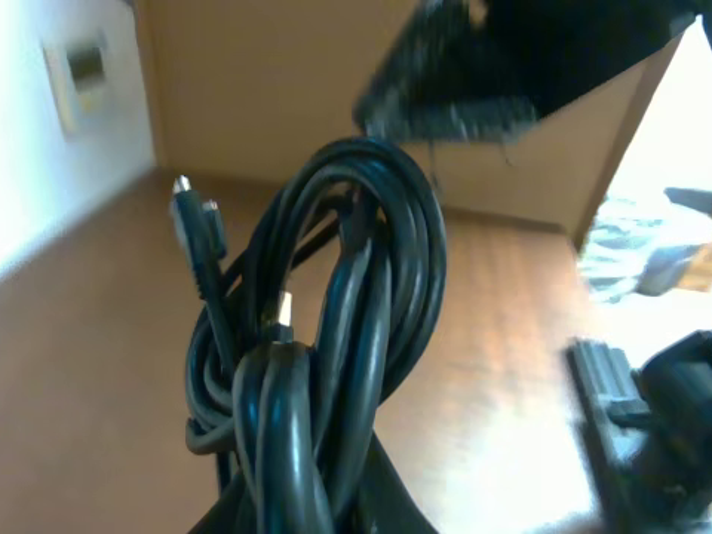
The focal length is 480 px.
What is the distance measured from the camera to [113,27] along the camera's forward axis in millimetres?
762

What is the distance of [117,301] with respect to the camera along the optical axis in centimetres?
60.1

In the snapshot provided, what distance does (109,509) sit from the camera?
38.2cm

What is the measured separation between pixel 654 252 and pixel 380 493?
8.107 feet

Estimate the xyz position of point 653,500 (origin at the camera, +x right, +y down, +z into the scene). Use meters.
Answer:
(0.240, 0.189, 0.400)

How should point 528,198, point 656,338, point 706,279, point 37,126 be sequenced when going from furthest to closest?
point 706,279 → point 656,338 → point 528,198 → point 37,126

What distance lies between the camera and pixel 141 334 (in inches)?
21.89

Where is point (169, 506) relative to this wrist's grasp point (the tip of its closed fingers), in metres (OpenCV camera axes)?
(-0.149, 0.166, 0.295)

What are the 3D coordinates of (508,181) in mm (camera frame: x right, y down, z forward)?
(270, -152, 875)

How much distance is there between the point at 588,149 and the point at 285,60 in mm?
534

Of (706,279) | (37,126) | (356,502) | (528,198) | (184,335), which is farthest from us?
(706,279)

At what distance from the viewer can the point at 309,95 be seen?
0.845m

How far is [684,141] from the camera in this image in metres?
2.193

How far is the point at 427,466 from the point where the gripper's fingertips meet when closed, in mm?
391

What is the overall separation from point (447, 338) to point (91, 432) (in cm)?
40.2

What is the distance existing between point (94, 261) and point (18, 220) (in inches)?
4.44

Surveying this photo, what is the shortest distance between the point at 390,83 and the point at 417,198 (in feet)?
0.279

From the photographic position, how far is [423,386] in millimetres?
532

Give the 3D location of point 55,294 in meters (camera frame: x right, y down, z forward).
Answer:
(-0.390, 0.036, 0.600)

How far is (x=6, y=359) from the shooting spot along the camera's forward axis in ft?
1.649

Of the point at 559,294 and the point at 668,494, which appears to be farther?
the point at 559,294

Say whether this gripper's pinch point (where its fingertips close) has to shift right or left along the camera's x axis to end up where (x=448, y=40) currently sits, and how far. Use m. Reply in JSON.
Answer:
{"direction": "right", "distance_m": 0.042}

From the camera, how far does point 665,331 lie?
83.25 inches

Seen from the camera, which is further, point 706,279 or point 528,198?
point 706,279

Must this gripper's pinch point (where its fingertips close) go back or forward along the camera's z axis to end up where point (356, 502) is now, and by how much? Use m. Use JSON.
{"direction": "back", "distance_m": 0.032}

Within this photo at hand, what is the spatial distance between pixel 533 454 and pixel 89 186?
0.750 metres

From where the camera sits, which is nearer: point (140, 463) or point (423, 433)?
point (140, 463)
